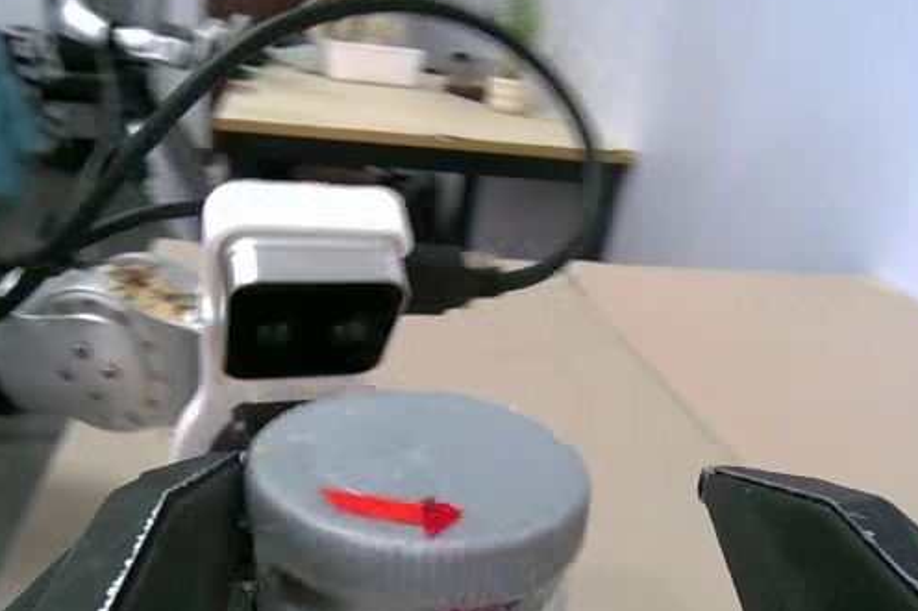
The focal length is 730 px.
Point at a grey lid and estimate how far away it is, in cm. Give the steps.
Pixel: (465, 452)
Endpoints: (247, 492), (587, 507)
Size in pixels = √((587 - 247)² + (507 - 492)²) = 340 px
Real size ≈ 4.5 cm
Depth = focal length · real size / size in pixels = 730 · 4.5 / 340 = 9.7 cm
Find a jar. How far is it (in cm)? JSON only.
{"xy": [421, 517], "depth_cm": 9.1}
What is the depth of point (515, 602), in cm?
9.2
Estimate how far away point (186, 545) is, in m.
0.078
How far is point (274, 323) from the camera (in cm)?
16.9
